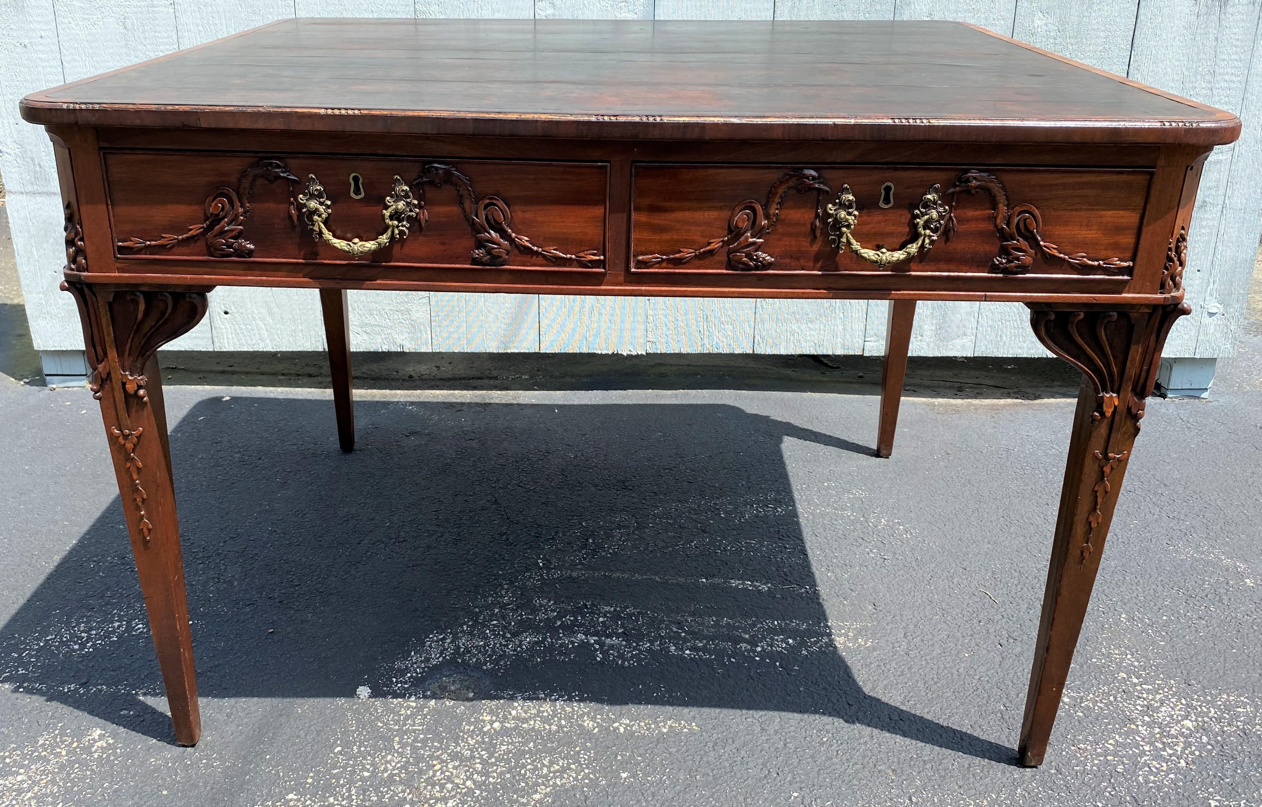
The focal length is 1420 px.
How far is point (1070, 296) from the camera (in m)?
1.621
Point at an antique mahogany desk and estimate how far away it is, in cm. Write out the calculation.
Pixel: (631, 213)
Endpoints: (66, 204), (1188, 222)
Apparent size = sqrt((1188 - 66)^2 + (222 - 204)^2) = 1122 px
True size ≈ 128.9 cm
Distance = focal length * true size / apparent size = 1420 * 128.9 / 1122 = 163.1 cm
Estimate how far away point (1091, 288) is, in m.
1.626
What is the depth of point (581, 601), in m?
2.191
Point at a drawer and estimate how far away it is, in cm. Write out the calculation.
Pixel: (888, 221)
Endpoints: (635, 217), (1138, 221)
Apparent size = sqrt((1138 - 635)^2 + (221 - 217)^2) = 503 px
True size ≈ 57.0 cm
Distance = focal length * true size / apparent size = 1420 * 57.0 / 503 = 160.9 cm
